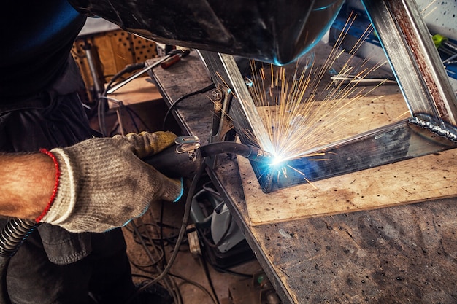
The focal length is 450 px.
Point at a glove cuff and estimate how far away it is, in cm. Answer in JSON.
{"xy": [62, 190], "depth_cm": 51.5}
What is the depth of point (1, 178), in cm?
54.7
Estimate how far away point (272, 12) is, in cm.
39.0
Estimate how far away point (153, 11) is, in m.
0.419
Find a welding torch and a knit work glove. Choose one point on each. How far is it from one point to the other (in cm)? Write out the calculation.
Welding torch: at (196, 152), depth: about 59.0 cm
Knit work glove: at (109, 181), depth: about 54.4 cm
Difference across the image: about 10.8 cm
Depth difference = 59.0 - 54.4 = 4.6 cm
Straight-line distance = sqrt(difference across the image^2 + depth difference^2) = sqrt(10.8^2 + 4.6^2) = 11.7 cm
